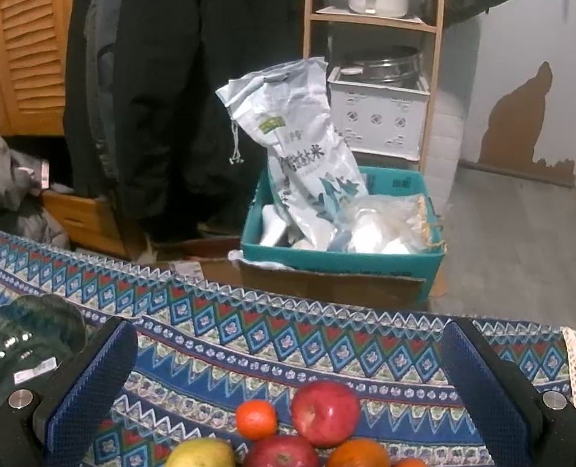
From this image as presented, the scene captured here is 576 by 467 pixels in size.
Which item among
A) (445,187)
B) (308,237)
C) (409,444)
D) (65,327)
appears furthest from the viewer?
(445,187)

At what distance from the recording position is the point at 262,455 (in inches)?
11.45

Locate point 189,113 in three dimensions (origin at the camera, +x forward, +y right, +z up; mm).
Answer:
(689, -198, 239)

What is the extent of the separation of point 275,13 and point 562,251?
49.52 inches

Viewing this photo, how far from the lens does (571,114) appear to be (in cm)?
125.8

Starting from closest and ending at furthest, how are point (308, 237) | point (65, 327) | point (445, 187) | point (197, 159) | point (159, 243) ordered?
point (65, 327) → point (308, 237) → point (197, 159) → point (159, 243) → point (445, 187)

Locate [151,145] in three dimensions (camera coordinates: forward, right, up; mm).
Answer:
(666, -265, 171)

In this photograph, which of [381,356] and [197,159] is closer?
[381,356]

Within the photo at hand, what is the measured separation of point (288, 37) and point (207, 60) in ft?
0.672

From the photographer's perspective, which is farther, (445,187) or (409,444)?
(445,187)

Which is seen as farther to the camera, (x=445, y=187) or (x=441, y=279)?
(x=445, y=187)

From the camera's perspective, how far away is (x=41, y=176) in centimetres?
99.0

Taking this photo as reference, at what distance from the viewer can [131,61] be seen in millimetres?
568

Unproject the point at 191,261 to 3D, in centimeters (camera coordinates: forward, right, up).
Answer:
(88.3, -23.9, -7.0)

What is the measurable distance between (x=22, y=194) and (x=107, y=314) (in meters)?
0.703

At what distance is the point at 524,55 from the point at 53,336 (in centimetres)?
178.2

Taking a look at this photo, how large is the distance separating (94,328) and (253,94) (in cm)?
45.2

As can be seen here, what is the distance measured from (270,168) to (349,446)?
18.70 inches

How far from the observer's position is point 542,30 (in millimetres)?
1091

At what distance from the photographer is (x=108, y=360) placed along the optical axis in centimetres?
8.9

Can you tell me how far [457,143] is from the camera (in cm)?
106.8

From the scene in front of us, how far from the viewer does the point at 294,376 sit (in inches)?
16.24

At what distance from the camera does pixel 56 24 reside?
63.1 centimetres
